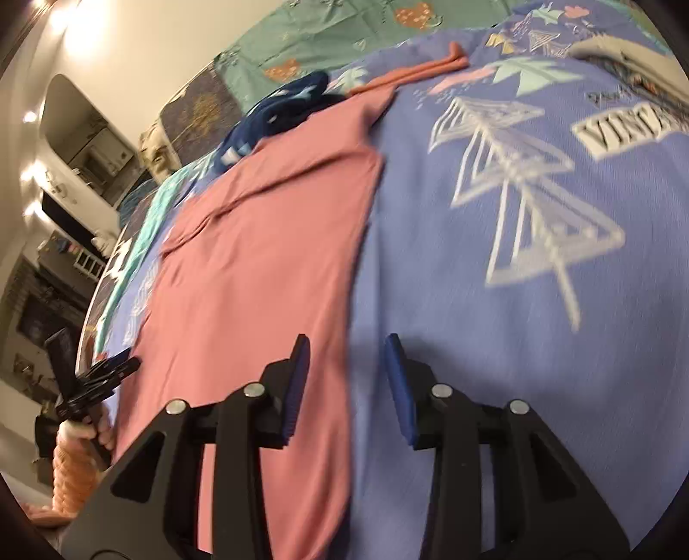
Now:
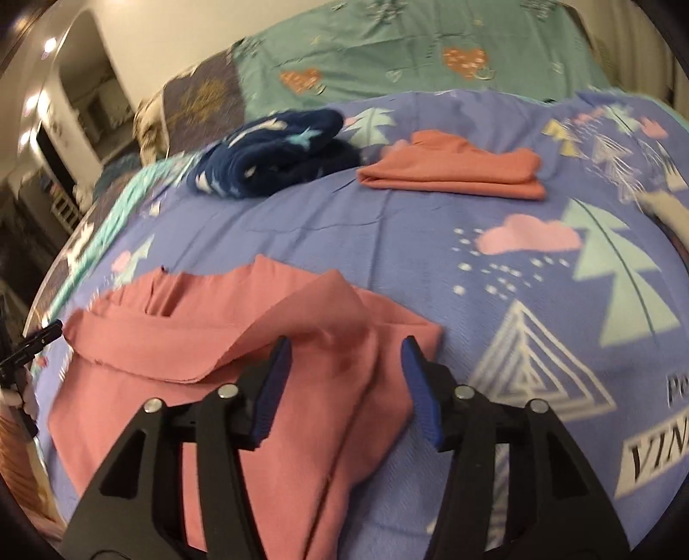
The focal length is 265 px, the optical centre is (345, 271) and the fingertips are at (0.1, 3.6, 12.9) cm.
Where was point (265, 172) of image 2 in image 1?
[282, 117]
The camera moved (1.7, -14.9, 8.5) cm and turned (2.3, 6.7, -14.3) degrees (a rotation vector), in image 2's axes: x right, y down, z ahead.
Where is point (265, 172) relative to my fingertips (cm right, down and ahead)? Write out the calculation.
In image 1: (282, 117)
Lens distortion: too large to triangulate
Depth by eye ≈ 31.2 cm
Right of the camera ≈ -10.3 cm
Down from the camera ≈ -12.8 cm
Offset = (right, down, depth) - fingertips = (-10.3, -12.8, 31.2) - (0.1, 3.6, 12.9) = (-10.4, -16.4, 18.3) cm
Between the fingers? no
